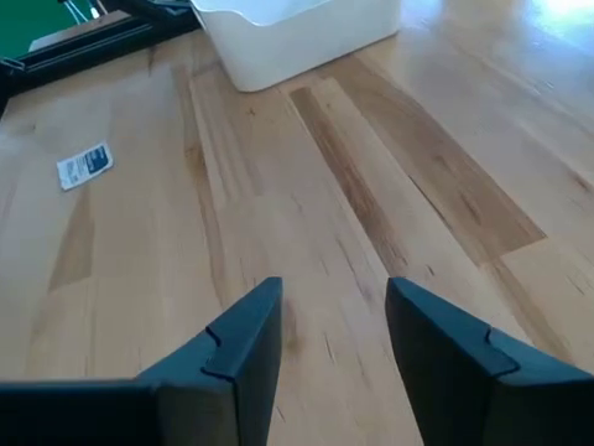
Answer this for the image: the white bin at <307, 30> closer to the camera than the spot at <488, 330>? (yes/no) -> No.
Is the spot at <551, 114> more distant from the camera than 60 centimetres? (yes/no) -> No.
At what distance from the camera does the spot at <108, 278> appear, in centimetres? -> 27.2 centimetres.
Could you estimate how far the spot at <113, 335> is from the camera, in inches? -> 9.5 inches.
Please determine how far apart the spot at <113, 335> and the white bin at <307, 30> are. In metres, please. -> 0.290 metres.
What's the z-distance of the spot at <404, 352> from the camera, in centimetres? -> 9.1 centimetres.
